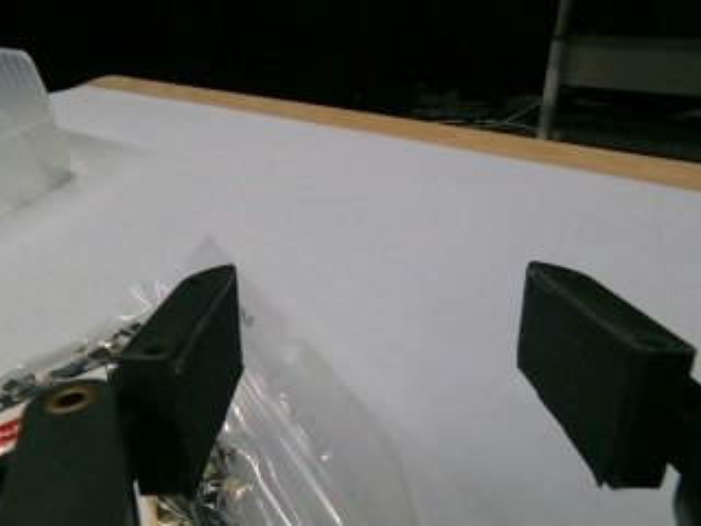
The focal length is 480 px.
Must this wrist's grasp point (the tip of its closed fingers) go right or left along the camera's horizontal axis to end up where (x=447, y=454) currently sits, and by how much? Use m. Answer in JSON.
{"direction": "right", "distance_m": 0.030}

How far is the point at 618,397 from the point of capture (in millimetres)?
71

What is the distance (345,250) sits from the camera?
0.914ft

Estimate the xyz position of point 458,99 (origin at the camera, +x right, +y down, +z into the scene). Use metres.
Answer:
(0.477, -0.721, 2.107)

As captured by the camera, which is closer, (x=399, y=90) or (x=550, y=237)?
(x=550, y=237)

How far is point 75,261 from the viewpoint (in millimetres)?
294

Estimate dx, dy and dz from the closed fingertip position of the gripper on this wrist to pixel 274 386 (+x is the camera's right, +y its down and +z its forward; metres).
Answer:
(-0.040, 0.048, 0.095)

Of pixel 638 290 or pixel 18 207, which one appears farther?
pixel 18 207

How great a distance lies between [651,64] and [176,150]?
4.795 ft

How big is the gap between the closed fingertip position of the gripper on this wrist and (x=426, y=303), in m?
0.131

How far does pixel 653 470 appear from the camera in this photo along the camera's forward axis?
7.1 cm

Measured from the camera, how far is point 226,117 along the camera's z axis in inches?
17.90

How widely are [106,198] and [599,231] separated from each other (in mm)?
335

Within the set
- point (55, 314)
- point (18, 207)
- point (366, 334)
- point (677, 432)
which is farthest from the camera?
point (18, 207)

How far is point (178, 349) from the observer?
6.9cm

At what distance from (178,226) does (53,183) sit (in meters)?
0.141

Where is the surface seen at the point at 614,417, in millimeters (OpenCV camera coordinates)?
(39, 23, 71)

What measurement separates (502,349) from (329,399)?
80 mm

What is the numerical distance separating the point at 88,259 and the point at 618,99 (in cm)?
206.9

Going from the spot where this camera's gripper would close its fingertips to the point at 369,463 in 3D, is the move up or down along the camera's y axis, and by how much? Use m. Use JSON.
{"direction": "down", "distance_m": 0.068}

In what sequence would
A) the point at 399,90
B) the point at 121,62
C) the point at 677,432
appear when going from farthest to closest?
the point at 399,90
the point at 121,62
the point at 677,432

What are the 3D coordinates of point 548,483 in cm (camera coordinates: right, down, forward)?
(6.9, 7.7, 16.7)

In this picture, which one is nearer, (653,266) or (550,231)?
(653,266)

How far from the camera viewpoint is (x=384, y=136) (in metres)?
0.387

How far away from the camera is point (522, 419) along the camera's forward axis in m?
0.187

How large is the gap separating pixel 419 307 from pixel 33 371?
187 mm

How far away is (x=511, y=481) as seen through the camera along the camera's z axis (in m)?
0.169
